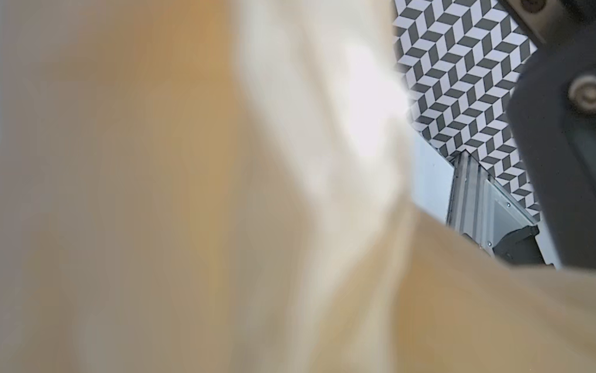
**Question:** Tell me whether the spot at pixel [463, 26] is closer to the camera than the spot at pixel [436, 118]. Write 1 for yes and 0 for no.
**Answer:** 1

**Question:** Report the depth value at the spot at pixel [497, 52]. Measure in meters.
**Answer:** 0.543 m

**Question:** The spot at pixel [500, 220] closer than 1 m to the lens? Write 1 for yes and 0 for no.
**Answer:** 1

